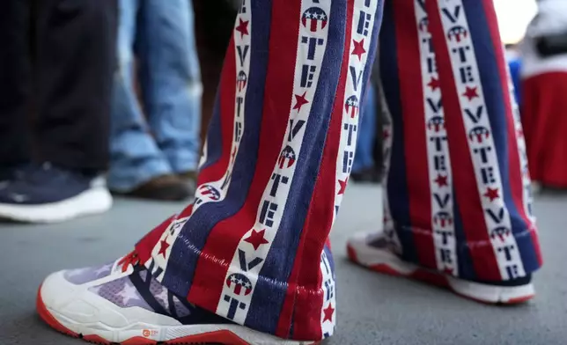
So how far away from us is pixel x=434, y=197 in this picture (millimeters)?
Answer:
1145
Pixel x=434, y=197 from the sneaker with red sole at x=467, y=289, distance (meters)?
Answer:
0.134
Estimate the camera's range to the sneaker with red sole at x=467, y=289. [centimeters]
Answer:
114.4
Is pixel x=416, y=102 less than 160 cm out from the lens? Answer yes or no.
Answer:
Yes.
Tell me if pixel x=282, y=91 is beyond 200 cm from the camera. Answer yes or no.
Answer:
No.
